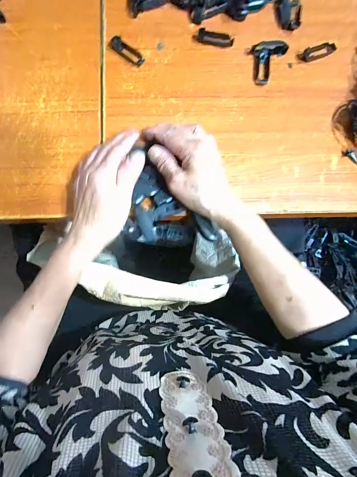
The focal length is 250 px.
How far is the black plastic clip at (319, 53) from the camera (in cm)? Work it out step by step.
Edge pixels: (297, 58), (336, 47)
Real size: about 6.2 cm
Size in the image = sqrt((336 - 297)^2 + (58 - 47)^2) = 41 px
Distance = focal length * real size / size in the image = 250 * 6.2 / 41 = 37.8 cm
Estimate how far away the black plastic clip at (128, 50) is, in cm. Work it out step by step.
Edge pixels: (110, 39), (142, 64)
Real size: about 6.0 cm
Size in the image = sqrt((142 - 110)^2 + (64 - 39)^2) = 41 px
Distance = focal length * real size / size in the image = 250 * 6.0 / 41 = 36.6 cm
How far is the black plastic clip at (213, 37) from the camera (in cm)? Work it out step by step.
Edge pixels: (193, 35), (232, 45)
Real size: about 6.2 cm
Size in the image = sqrt((232 - 193)^2 + (45 - 35)^2) = 40 px
Distance = focal length * real size / size in the image = 250 * 6.2 / 40 = 38.8 cm
